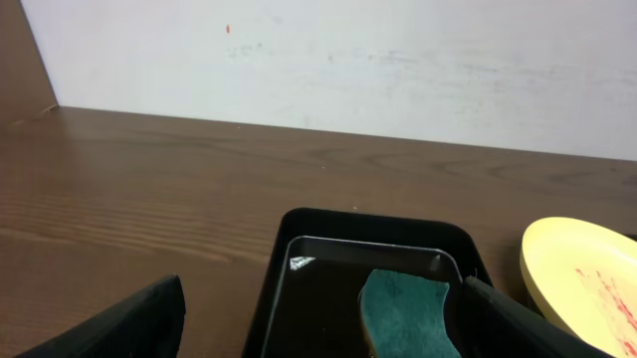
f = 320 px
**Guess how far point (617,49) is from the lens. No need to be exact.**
21 inches

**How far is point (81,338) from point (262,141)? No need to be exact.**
21 inches

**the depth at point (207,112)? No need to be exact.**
25 inches

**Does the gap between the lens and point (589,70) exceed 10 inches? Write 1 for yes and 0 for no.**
1

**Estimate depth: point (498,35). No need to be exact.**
21 inches

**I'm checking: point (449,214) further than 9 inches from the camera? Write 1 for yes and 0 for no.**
1

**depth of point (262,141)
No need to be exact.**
22 inches

